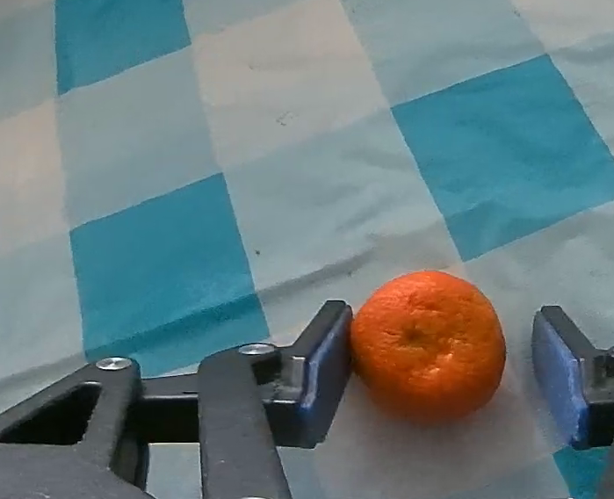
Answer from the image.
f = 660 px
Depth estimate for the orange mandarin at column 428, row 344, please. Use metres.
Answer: 0.131
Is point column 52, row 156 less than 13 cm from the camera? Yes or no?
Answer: no
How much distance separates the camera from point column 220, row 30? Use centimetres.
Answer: 22.6
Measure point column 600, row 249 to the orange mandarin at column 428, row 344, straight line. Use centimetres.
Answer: 6.9
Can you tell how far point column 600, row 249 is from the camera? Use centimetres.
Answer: 16.7
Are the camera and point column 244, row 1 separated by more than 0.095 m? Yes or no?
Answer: yes
